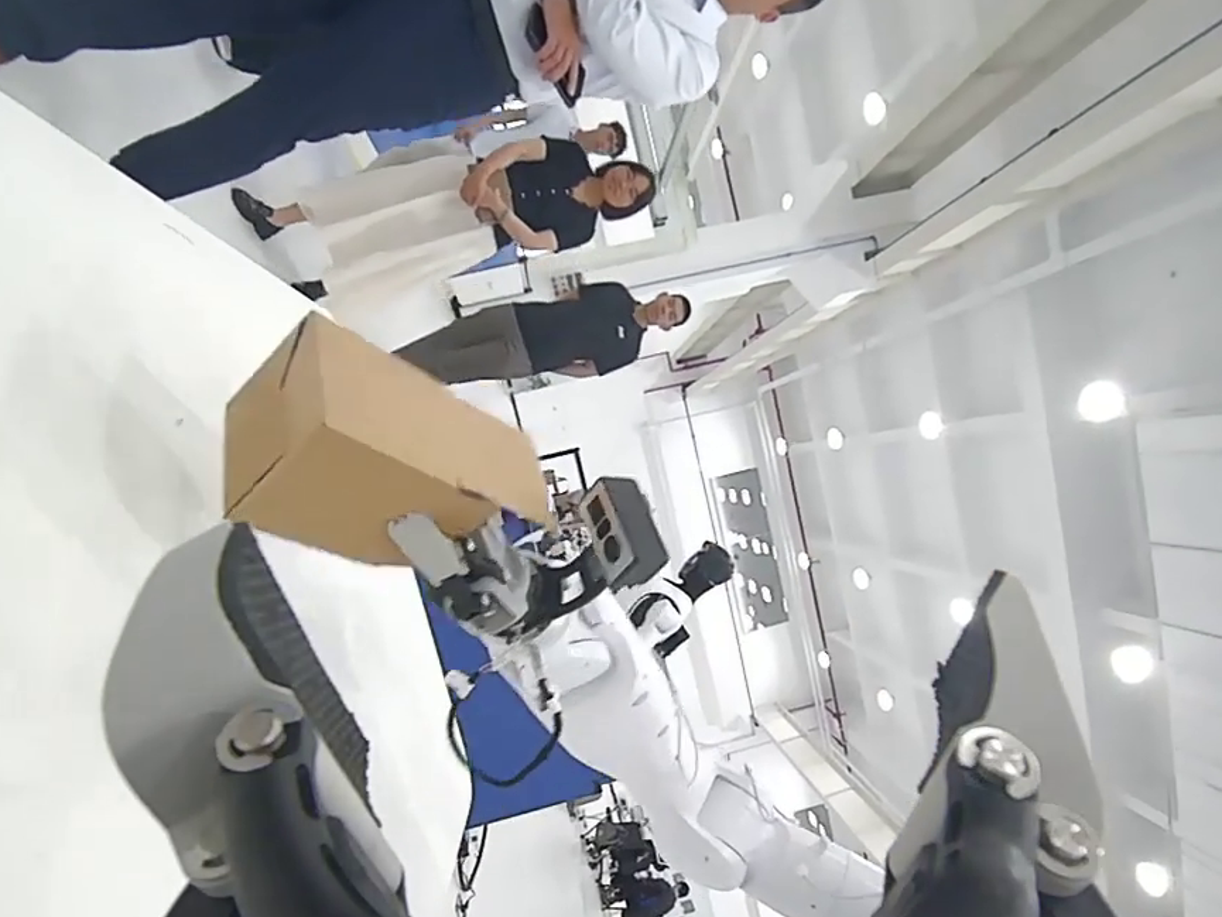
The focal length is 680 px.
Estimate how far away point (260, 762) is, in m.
0.073
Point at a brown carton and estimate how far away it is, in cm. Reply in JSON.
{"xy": [342, 438], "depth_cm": 31.3}
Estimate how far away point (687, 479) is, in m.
7.404
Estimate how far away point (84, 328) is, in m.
0.310
